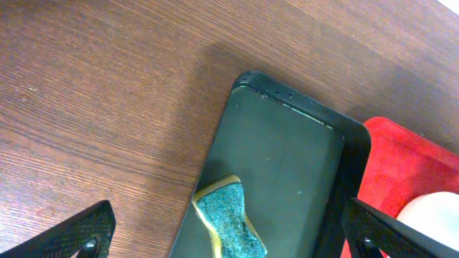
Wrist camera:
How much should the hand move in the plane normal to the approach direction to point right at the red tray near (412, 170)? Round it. right by 11 in and down by 6 in
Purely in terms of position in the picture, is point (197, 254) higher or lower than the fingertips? lower
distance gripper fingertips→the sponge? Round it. 6 in
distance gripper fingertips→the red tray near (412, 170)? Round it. 15 in
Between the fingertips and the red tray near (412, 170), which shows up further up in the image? the red tray near (412, 170)
